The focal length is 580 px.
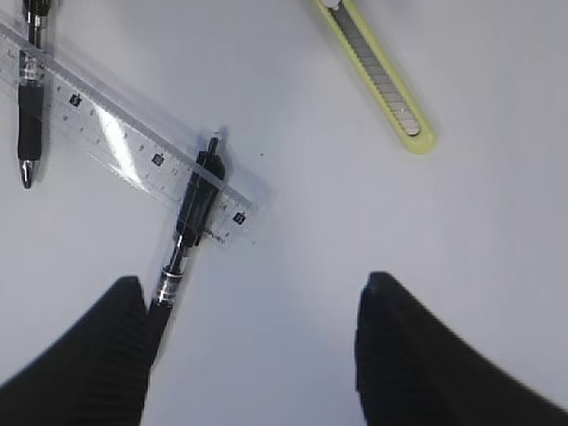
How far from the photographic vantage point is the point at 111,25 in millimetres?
280

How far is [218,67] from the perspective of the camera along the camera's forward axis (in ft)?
0.92

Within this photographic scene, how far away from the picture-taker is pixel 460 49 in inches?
10.58

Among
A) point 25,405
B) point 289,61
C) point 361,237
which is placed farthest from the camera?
point 361,237

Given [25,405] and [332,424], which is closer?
[25,405]

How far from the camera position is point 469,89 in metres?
0.27

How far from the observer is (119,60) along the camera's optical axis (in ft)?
0.93

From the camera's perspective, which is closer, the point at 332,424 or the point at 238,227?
the point at 238,227

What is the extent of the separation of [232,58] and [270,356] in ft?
0.52

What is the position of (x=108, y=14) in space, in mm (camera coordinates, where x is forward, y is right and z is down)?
(278, -86, -97)

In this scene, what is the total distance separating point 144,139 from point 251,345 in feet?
0.41

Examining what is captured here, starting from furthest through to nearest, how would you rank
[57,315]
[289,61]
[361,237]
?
[57,315] > [361,237] > [289,61]

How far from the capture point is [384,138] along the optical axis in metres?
0.28

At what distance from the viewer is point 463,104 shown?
27.6cm

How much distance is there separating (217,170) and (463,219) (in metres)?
0.12

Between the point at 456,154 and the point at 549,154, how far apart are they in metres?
0.04

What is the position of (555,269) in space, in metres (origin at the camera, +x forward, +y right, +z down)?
(0.295, 0.131, 0.027)

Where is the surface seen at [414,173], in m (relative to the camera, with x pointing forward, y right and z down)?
(0.287, 0.063, -0.020)

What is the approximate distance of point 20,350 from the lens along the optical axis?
33.6 cm

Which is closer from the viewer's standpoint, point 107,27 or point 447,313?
point 107,27

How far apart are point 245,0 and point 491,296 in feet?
0.62

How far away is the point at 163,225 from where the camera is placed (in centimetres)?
30.6

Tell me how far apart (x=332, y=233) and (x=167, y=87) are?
111 millimetres
